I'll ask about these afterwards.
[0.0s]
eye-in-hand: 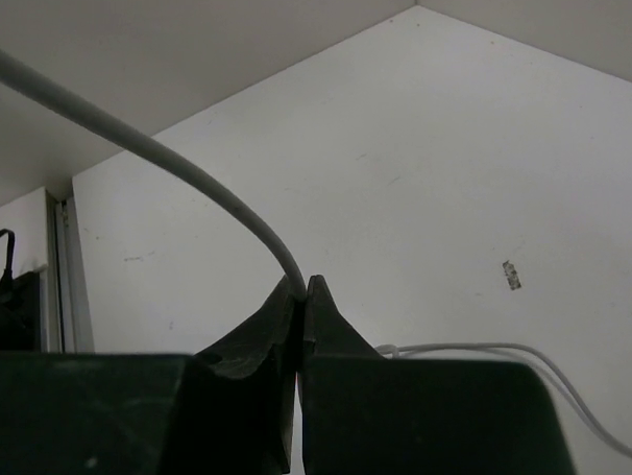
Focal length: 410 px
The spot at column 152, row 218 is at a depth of 54.7 cm.
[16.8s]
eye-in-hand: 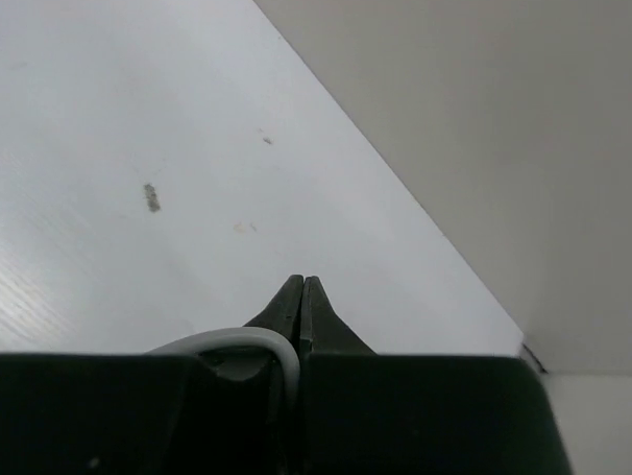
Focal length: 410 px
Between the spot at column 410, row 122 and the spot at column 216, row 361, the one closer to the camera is the spot at column 216, row 361.
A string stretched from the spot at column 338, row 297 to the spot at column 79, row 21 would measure 42.6 cm.
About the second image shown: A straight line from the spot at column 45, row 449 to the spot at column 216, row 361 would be 4.4 cm long.
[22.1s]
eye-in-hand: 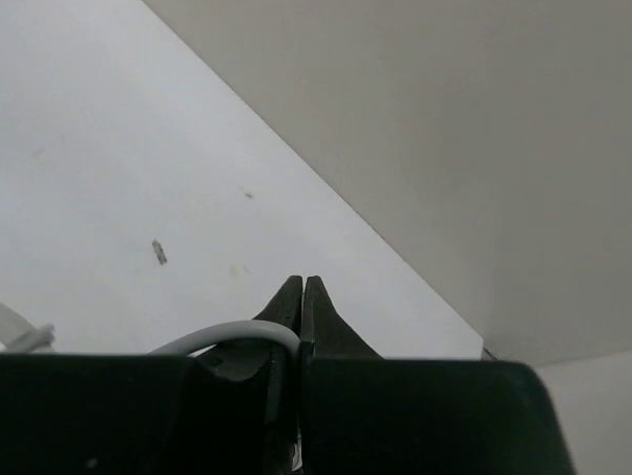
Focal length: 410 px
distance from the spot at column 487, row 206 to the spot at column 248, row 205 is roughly 35.8 cm
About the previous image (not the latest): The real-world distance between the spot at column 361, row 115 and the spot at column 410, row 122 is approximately 7.8 cm.
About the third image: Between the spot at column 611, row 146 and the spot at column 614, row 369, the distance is 39.8 cm.
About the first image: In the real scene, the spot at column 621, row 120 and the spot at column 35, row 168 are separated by 80.3 cm, point to point.
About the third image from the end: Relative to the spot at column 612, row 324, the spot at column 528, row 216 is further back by 8.4 cm.
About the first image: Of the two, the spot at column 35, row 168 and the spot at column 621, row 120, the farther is the spot at column 35, row 168.
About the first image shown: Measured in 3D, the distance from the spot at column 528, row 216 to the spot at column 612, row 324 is 12.6 cm.
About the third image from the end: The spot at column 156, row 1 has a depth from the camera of 57.9 cm.
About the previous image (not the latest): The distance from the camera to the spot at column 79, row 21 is 43.4 cm.
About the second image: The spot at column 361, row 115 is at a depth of 59.5 cm.
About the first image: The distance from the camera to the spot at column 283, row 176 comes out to 53.8 cm.
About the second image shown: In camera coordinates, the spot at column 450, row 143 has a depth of 53.8 cm.
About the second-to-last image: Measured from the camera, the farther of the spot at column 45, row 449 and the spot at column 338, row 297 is the spot at column 338, row 297.
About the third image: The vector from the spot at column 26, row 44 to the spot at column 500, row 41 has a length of 57.9 cm.
